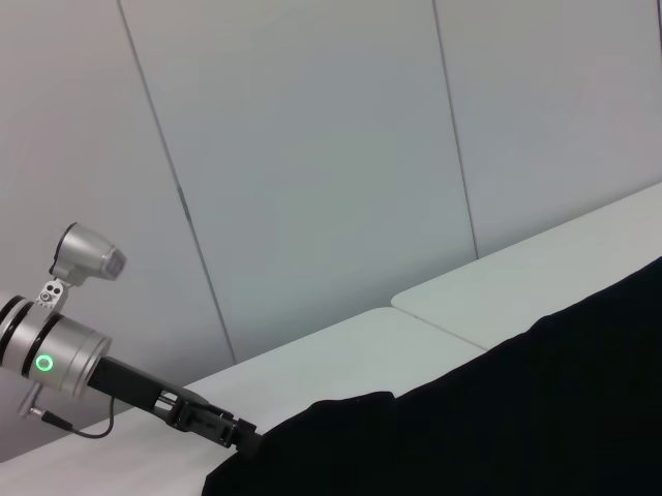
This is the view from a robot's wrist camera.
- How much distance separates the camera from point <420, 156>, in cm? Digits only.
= 87.4
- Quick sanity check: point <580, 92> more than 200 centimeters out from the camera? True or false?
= False.
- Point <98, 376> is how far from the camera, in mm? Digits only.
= 495
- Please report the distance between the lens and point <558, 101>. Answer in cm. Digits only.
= 92.5
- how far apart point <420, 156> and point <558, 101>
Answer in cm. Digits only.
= 23.1
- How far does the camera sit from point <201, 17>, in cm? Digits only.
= 73.6
